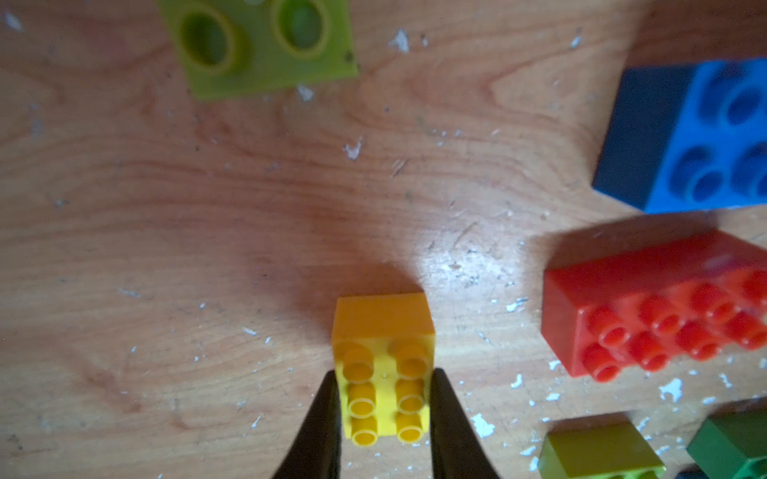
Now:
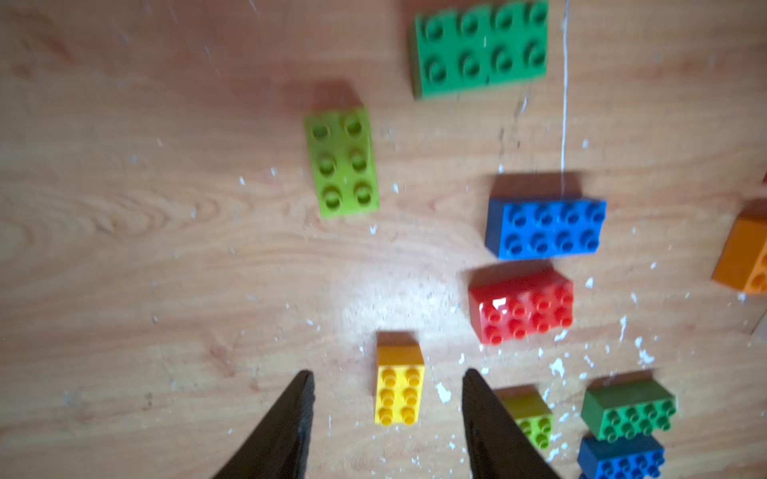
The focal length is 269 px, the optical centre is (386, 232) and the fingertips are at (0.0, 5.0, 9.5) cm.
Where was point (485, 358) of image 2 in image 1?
[556, 379]
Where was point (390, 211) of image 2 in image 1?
[391, 104]
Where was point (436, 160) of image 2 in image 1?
out of view
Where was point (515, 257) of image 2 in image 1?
[692, 205]
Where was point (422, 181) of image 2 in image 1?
[467, 21]
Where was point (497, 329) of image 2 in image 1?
[608, 351]
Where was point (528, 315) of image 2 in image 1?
[678, 327]
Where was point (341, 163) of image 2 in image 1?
out of view
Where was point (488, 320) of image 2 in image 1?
[597, 337]
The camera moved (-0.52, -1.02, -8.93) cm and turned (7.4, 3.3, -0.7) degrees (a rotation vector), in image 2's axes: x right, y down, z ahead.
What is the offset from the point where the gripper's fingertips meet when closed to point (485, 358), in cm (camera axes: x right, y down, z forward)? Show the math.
Match in image 1: (556, 379)
Lens distortion: small
Corrected for the turn = (556, 379) rotated by (-7.4, -3.3, 0.7) degrees = (546, 424)
Parallax in y = 424 - 358 = 66 px
Pixels from centre = 424 - 232 = 192 px
Depth = (focal length * move down - pixels from centre * move ahead) / parallax = (269 * (-1.02) - 192 * (-8.93)) / 66 = (-274.38 - (-1714.56)) / 66 = 1440.18 / 66 = 21.8 cm
Right of the camera ~ 8.0 cm
Down from the camera ~ 9.6 cm
Offset = (right, down, depth) - fingertips = (8.0, 9.6, 21.8) - (0.0, 5.0, 9.5) = (8.0, 4.6, 12.3) cm
Between the fingers? no
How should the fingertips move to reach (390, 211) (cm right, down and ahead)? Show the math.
Match in image 1: (391, 104)
Lens distortion: small
Corrected for the turn = (391, 104) rotated by (-7.4, -3.3, 0.7) degrees = (377, 144)
Parallax in y = 144 - 211 = -67 px
Pixels from centre = 144 - 232 = -88 px
Depth = (focal length * move down - pixels from centre * move ahead) / parallax = (269 * (-1.02) - (-88) * (-8.93)) / (-67) = (-274.38 - 785.84) / (-67) = -1060.22 / (-67) = 15.8 cm
Right of the camera = (x - centre x) * depth / focal length = (390 - 386) * 15.8 / 269 = 0.2 cm
Down from the camera = (y - centre y) * depth / focal length = (211 - 232) * 15.8 / 269 = -1.2 cm
Offset = (right, down, depth) - fingertips = (0.2, -1.2, 15.8) - (0.0, 5.0, 9.5) = (0.2, -6.2, 6.3) cm
Between the fingers? no
